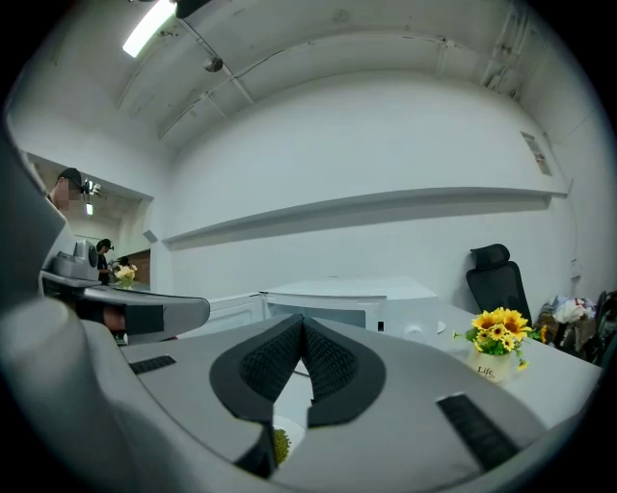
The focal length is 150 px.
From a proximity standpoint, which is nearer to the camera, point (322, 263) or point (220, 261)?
point (322, 263)

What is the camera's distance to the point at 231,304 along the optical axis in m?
0.327

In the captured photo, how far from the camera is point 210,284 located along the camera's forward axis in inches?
52.72

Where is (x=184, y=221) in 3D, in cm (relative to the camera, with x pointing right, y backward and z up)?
(-140.8, -139.1, 26.3)

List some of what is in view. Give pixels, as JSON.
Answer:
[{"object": "food", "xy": [281, 445]}]

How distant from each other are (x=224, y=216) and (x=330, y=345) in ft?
4.477

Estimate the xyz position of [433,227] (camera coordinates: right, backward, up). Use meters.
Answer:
(0.882, -0.816, 0.117)

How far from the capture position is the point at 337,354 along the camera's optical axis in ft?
0.197

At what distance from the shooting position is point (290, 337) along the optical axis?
81 mm

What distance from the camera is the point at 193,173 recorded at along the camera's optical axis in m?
1.464

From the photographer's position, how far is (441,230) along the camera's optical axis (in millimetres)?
796

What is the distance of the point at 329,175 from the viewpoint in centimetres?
92.5

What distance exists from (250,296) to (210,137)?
223.0cm

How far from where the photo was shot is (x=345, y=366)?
2.11 inches

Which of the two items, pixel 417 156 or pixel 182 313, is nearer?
pixel 182 313

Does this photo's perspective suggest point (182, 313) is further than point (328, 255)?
No

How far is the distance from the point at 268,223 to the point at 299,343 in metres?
1.163

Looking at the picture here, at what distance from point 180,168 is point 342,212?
7.933 feet
